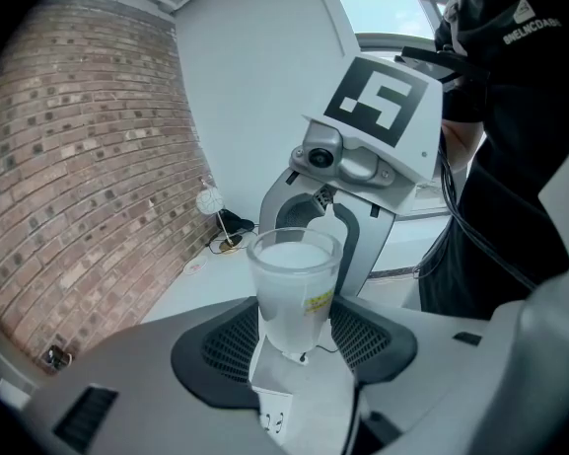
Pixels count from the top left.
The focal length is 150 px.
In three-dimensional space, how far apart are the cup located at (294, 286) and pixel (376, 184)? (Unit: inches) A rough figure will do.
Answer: About 3 inches, straight-line.
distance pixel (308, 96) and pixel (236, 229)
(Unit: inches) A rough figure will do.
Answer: About 38 inches.
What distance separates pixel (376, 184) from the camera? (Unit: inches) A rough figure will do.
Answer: Its depth is about 3 inches.
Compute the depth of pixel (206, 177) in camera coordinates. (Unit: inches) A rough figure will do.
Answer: Pixel (206, 177) sits about 40 inches away.
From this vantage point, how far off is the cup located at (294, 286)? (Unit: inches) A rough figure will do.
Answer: The depth is 3 inches.
